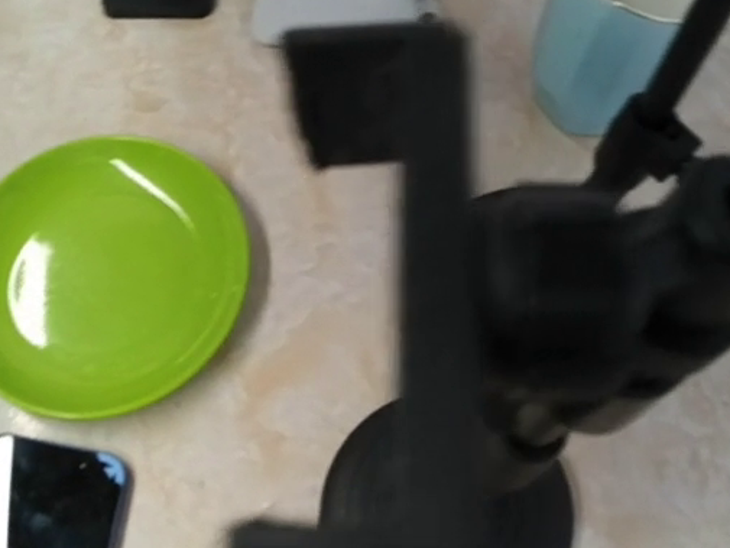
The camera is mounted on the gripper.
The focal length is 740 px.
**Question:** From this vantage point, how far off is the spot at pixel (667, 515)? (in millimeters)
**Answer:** roughly 327 mm

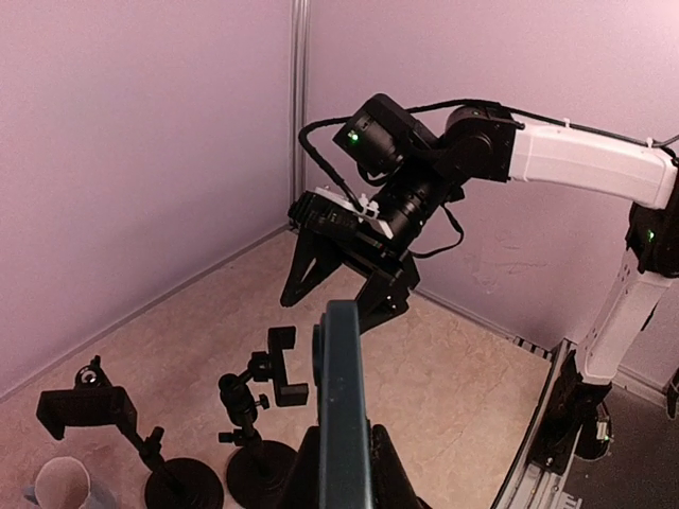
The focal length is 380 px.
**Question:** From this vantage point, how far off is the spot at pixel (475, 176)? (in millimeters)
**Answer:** roughly 315 mm

